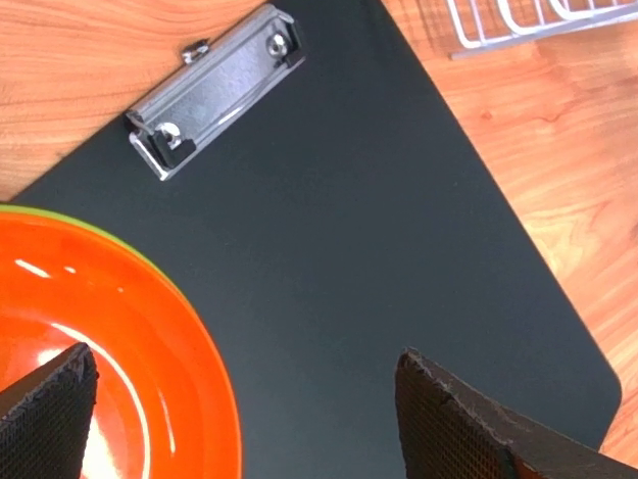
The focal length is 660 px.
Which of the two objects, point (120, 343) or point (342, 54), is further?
point (342, 54)

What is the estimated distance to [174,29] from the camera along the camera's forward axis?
27.1 cm

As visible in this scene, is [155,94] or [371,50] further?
[371,50]

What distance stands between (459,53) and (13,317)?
277mm

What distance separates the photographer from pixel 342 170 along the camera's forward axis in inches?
12.27

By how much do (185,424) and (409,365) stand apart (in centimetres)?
11.3

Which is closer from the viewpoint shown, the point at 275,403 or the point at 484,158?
the point at 275,403

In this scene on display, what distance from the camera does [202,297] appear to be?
257 mm

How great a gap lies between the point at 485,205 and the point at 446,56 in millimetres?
83

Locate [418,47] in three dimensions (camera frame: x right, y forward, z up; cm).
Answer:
(5.0, 36.0, 10.0)

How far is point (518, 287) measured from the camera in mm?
375

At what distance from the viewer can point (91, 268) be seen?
8.27 inches

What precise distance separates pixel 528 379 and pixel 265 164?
0.19 m

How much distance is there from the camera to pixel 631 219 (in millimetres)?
459

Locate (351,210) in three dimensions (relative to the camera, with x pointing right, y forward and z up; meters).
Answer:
(0.014, 0.311, 0.013)

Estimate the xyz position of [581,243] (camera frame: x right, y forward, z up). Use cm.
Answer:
(15.7, 42.1, -0.3)

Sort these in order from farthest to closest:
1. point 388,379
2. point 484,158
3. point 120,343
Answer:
1. point 484,158
2. point 388,379
3. point 120,343

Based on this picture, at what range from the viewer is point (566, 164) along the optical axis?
0.42 meters

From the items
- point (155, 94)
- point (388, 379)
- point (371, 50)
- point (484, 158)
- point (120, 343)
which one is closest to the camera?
point (120, 343)

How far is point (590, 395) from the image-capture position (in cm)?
39.8

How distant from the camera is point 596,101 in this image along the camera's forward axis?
1.501 ft

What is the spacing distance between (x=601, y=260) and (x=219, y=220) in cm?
26.9
